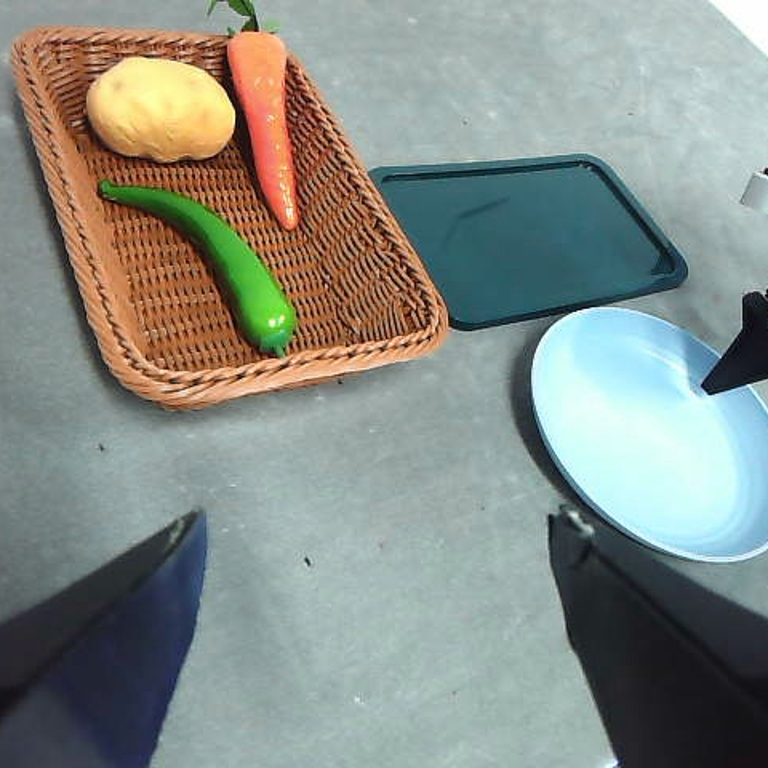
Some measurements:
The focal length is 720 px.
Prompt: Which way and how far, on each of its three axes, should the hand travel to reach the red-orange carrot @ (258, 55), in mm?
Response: left: 83, up: 108, forward: 425

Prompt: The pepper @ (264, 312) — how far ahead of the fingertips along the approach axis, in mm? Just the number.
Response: 285

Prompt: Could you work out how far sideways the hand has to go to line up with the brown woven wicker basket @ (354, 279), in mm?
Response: left: 18

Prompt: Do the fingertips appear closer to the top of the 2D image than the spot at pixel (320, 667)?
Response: Yes.

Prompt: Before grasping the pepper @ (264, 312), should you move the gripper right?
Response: No.

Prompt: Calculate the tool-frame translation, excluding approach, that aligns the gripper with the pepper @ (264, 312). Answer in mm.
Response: left: 66, down: 34

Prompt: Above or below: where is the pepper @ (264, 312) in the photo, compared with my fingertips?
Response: Above.

